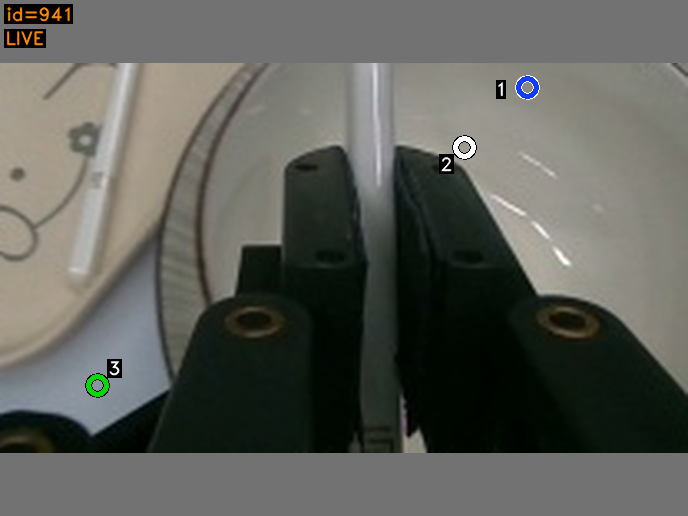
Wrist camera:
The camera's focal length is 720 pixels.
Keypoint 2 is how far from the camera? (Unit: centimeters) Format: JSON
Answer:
{"estimate_cm": 19.6}
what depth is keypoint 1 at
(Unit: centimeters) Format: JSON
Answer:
{"estimate_cm": 18.0}
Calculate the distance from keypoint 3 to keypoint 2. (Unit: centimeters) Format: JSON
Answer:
{"estimate_cm": 12.2}
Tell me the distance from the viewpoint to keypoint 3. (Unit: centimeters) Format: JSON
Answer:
{"estimate_cm": 20.4}
